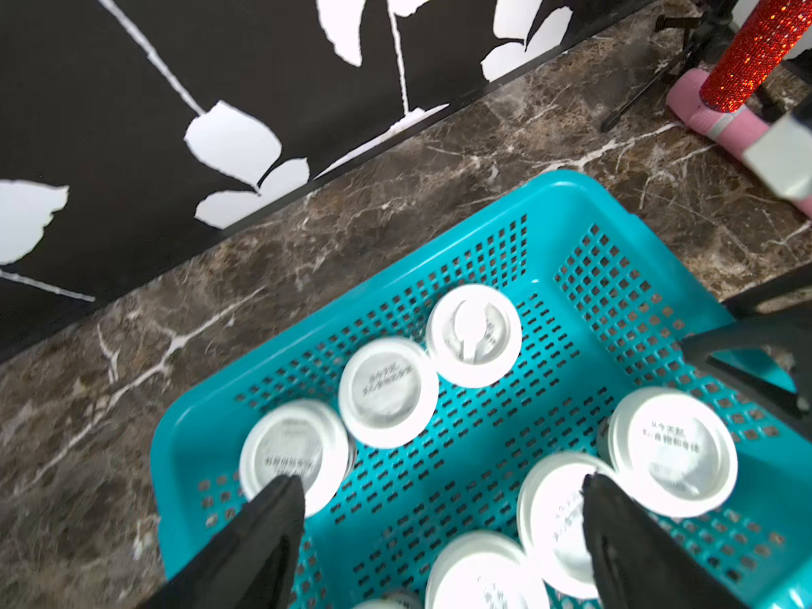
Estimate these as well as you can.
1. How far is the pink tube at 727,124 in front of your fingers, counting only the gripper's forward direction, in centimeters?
32.5 centimeters
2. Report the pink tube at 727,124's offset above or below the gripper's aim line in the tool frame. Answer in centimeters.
7.6 centimeters up
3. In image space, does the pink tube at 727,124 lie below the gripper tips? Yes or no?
No
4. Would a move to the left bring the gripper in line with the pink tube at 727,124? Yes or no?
No
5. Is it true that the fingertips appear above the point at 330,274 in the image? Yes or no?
No
